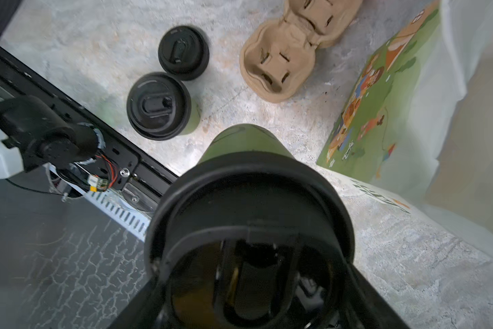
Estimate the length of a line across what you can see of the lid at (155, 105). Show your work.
Physical size ≈ 8.4 cm
Edges: (131, 88), (184, 126)
Size in pixels = √((184 - 131)² + (126 - 88)²) = 65 px
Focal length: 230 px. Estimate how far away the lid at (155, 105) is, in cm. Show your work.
Distance from the camera = focal length · physical size / size in pixels = 230 · 8.4 / 65 = 29.7 cm
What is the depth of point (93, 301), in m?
0.42
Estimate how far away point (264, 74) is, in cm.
39.1
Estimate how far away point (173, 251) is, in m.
0.07
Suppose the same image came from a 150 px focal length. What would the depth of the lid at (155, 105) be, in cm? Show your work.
Distance from the camera = focal length · physical size / size in pixels = 150 · 8.4 / 65 = 19.4 cm
